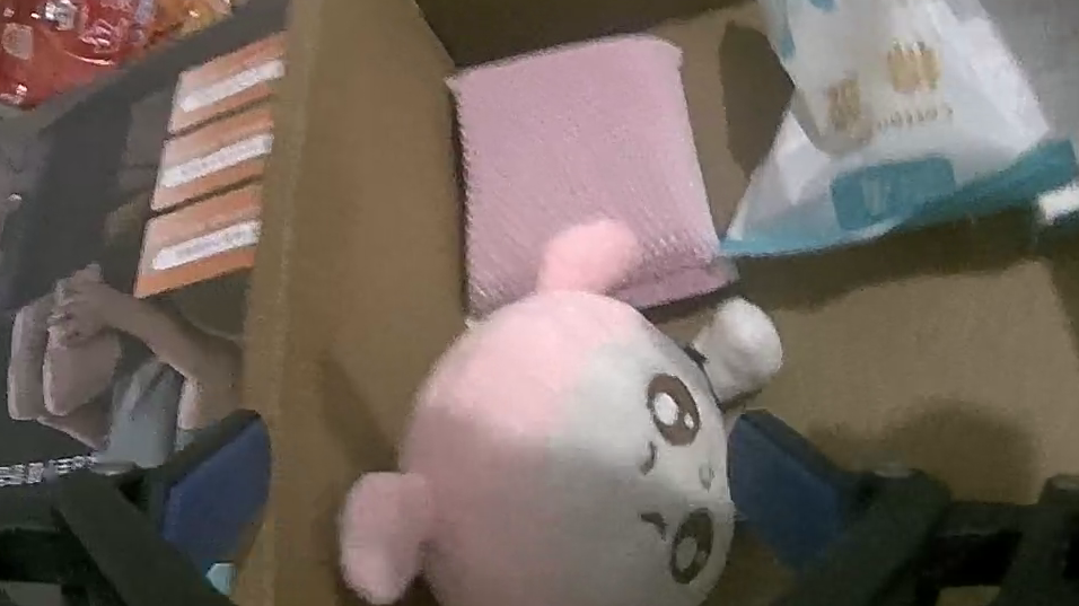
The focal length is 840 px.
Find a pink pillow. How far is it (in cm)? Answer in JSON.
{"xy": [569, 137], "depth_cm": 29.0}
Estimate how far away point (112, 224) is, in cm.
50.9
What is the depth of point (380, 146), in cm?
26.0
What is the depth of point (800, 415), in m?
0.24
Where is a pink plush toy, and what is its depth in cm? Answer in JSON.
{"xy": [556, 499], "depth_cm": 16.5}
